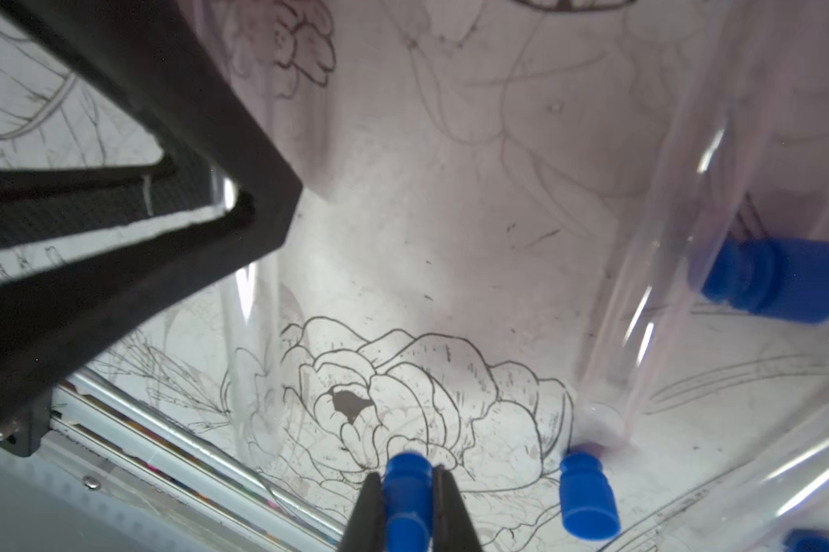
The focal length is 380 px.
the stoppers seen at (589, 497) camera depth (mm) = 107
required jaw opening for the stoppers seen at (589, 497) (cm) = 1.5
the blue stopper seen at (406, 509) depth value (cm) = 8.6
